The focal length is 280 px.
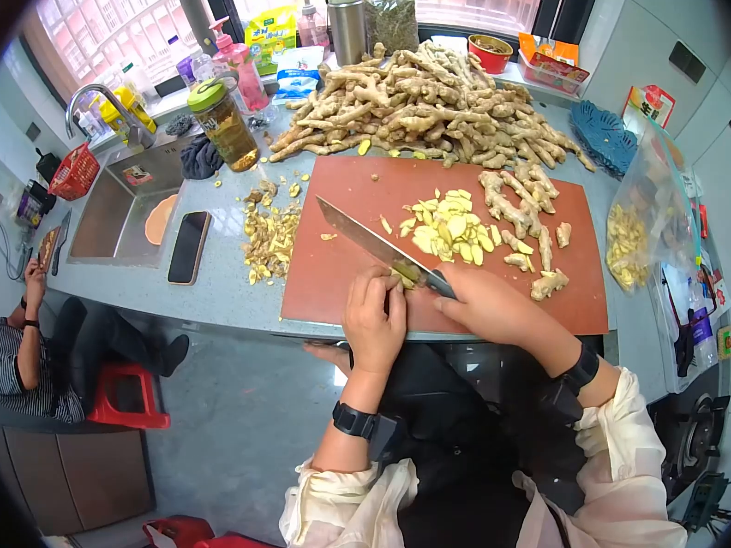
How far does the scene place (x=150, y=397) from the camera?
1.053m

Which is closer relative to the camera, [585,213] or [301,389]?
[585,213]

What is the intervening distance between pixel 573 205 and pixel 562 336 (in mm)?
315

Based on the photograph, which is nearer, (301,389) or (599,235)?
(599,235)

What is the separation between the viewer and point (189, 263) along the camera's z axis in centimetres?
45.1

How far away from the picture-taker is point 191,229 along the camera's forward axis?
0.472 m

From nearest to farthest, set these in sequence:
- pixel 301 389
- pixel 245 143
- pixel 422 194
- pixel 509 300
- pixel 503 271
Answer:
pixel 509 300
pixel 503 271
pixel 422 194
pixel 245 143
pixel 301 389

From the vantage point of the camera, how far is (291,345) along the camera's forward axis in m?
1.126

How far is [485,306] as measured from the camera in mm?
263

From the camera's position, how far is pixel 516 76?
0.527 m

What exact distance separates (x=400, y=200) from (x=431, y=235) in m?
0.079

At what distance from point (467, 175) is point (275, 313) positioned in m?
0.393

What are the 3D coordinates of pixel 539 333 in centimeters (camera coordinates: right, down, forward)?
(17.5, 6.1, 24.4)

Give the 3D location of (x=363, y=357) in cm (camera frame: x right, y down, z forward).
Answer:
(-0.3, 10.6, 34.8)

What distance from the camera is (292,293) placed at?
1.342 feet

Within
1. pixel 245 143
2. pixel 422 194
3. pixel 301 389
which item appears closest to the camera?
pixel 422 194

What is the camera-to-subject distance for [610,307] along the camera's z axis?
35.7 centimetres

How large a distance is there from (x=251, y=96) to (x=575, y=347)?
775mm

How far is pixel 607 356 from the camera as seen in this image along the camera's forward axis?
14.14 inches

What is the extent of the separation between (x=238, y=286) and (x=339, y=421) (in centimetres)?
26.7

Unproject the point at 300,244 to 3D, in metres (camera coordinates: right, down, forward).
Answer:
(-0.104, -0.047, 0.440)

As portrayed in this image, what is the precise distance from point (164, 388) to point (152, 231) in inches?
39.58

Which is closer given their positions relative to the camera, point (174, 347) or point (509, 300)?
point (509, 300)
